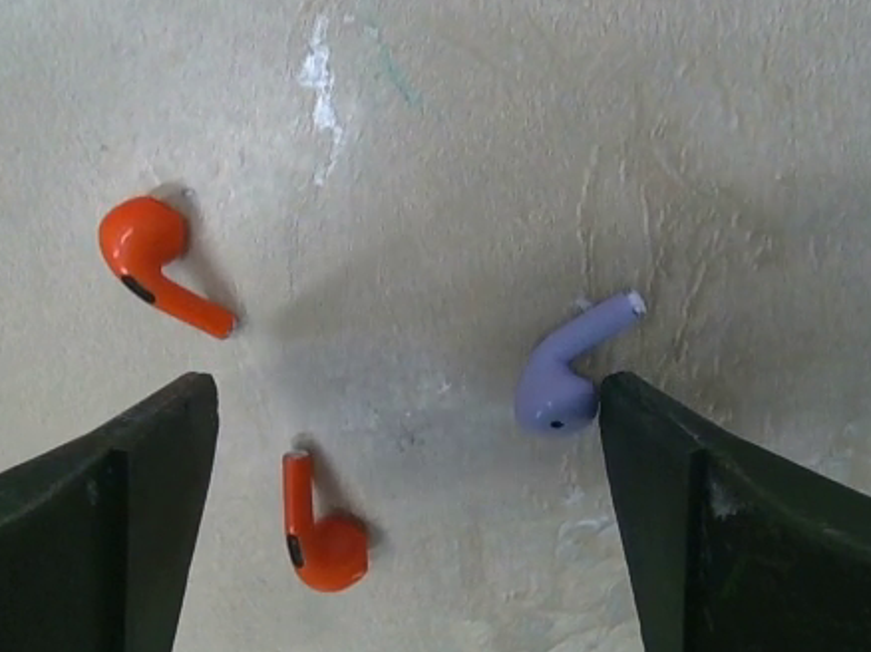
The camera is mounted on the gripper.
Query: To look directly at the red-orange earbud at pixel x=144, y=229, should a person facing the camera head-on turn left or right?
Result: right
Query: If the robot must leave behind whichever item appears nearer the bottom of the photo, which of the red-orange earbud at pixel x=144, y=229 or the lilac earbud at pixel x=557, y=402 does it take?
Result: the red-orange earbud
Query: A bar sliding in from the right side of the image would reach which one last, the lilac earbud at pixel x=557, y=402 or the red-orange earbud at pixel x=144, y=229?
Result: the red-orange earbud
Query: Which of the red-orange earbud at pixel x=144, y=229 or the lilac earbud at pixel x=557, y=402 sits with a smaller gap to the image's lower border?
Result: the lilac earbud
